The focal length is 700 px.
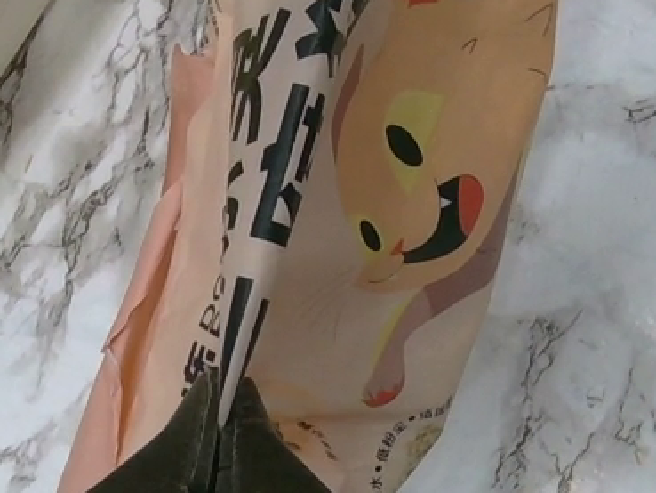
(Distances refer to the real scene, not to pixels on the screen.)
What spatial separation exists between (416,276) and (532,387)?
11.1 cm

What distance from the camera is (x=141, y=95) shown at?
0.311 metres

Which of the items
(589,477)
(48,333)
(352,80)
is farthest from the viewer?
(48,333)

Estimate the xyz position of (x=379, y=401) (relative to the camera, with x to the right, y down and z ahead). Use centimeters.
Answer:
(1.4, 4.3, 19.5)

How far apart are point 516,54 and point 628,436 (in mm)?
152

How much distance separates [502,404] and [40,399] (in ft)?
0.651

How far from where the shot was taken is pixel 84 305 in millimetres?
301

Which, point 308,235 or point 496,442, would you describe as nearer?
point 308,235

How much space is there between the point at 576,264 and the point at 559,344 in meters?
0.031

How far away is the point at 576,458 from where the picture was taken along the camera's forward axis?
266 millimetres

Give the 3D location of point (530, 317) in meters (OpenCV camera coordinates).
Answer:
(0.077, 0.028, 0.275)

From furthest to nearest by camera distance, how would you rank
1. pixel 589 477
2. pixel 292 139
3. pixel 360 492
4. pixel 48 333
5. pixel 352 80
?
pixel 48 333, pixel 589 477, pixel 360 492, pixel 352 80, pixel 292 139

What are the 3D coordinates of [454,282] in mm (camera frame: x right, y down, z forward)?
(35, 10, 200)

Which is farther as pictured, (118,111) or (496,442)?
(118,111)

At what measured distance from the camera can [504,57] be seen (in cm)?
19.6

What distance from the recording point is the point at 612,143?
0.280 metres

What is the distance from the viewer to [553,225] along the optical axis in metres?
0.279

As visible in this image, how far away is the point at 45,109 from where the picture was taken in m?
0.317

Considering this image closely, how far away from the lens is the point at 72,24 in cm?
32.0

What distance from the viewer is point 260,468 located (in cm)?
9.1

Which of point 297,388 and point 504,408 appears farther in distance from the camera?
point 504,408

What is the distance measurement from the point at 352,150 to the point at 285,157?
0.049 m
